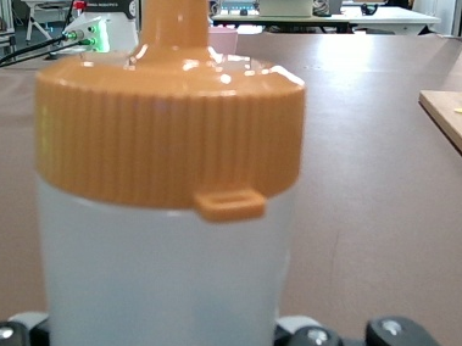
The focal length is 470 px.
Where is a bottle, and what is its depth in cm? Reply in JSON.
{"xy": [172, 188], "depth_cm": 6.8}
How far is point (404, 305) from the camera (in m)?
0.264
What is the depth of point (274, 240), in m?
0.079
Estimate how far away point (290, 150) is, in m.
0.077
